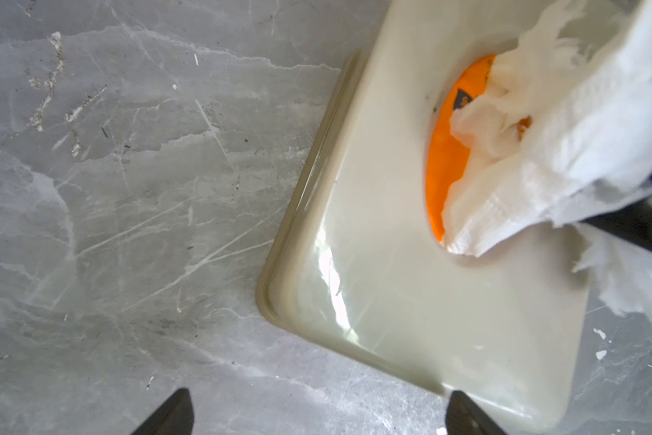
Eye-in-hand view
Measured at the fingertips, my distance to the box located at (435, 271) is 0.06 m.
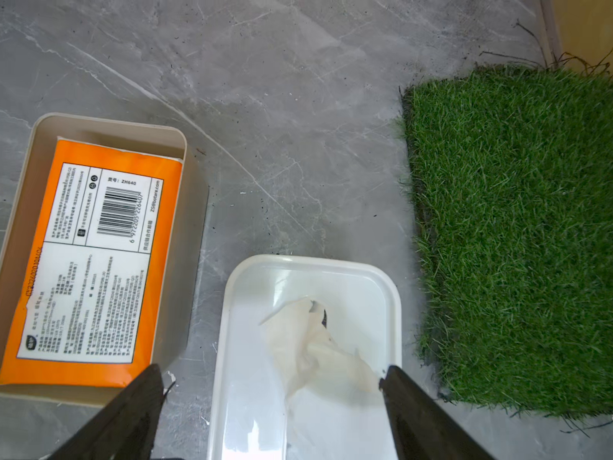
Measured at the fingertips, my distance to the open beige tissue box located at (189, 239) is 0.16 m.
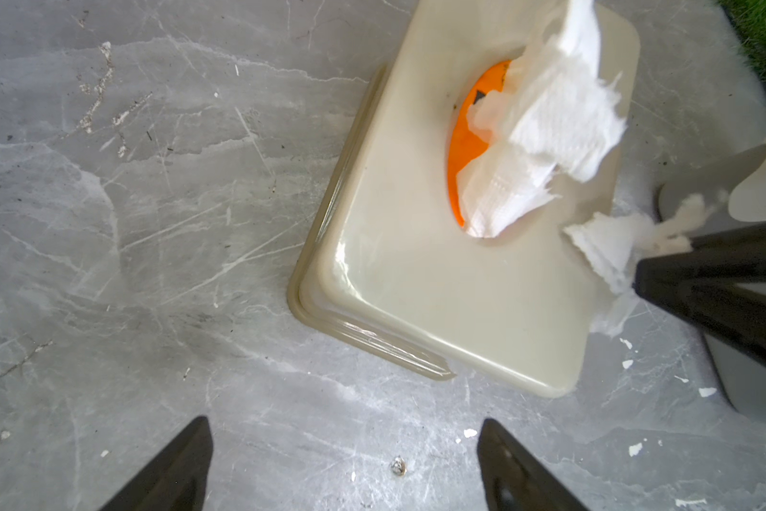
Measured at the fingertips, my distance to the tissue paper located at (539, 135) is 0.11 m.
